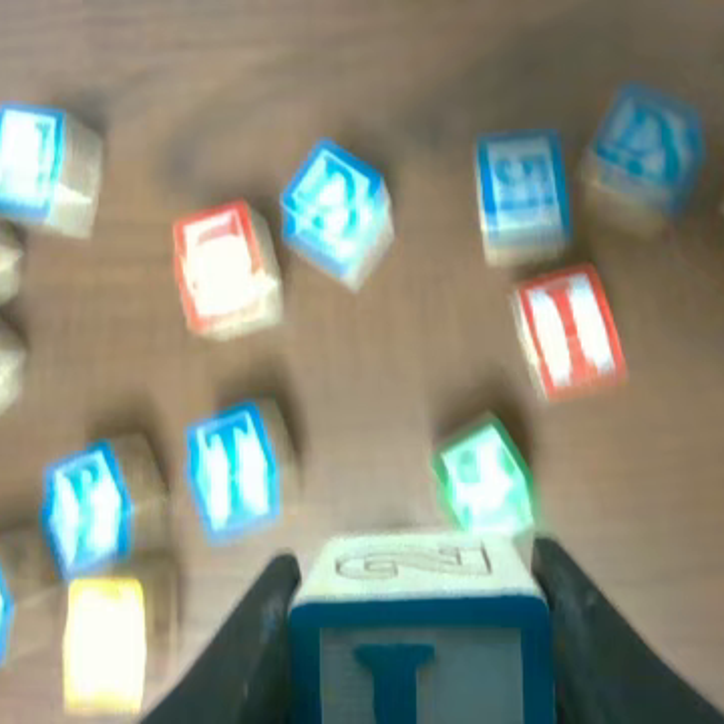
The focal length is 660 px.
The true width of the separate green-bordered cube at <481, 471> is 0.032m.
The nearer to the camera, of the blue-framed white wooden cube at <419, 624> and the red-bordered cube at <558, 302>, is the blue-framed white wooden cube.
